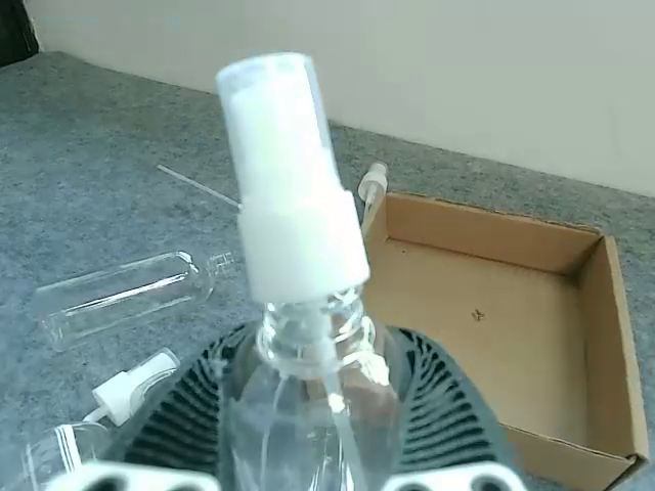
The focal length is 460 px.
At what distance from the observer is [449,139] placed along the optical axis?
0.46 meters

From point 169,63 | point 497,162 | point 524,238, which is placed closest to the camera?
point 524,238

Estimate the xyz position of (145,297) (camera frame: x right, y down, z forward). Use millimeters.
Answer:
(-127, 34, 304)

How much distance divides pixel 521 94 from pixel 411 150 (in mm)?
106

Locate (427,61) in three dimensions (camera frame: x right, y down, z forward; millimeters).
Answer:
(80, -169, 424)

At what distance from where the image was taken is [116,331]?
283mm

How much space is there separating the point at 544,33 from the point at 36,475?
1.457 feet

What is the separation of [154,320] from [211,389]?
0.22 metres

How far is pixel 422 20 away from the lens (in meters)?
0.41

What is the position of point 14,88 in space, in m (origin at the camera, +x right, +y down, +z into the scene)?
(-0.400, -0.194, 0.567)

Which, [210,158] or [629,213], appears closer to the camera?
[629,213]

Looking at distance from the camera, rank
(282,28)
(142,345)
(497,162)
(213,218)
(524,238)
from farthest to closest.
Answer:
1. (282,28)
2. (497,162)
3. (213,218)
4. (524,238)
5. (142,345)

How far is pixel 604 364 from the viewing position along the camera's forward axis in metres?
0.24

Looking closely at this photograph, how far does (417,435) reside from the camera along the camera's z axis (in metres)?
0.08

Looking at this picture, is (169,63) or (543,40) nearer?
(543,40)

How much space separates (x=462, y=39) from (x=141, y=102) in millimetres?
359

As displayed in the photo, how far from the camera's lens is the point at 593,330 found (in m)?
0.27

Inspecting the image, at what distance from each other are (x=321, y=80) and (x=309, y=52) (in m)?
0.03

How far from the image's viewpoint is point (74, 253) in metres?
0.34

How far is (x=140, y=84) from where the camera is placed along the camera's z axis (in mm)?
573

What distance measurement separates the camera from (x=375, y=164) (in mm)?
398

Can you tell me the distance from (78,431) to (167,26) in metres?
0.46

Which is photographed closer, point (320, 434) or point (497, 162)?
point (320, 434)
